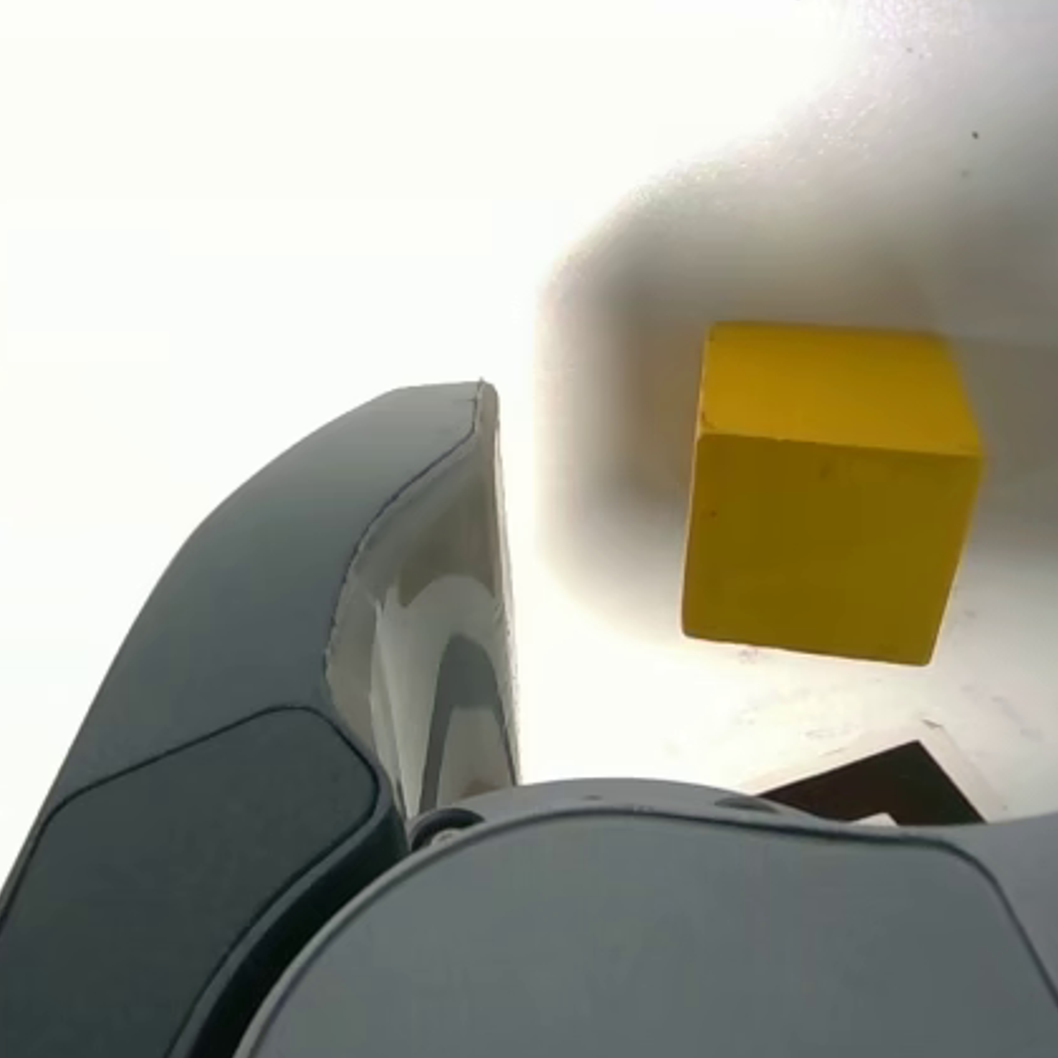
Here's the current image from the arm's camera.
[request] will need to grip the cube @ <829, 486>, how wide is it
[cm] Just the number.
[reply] 4.1
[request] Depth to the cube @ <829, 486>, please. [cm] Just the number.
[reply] 14.4
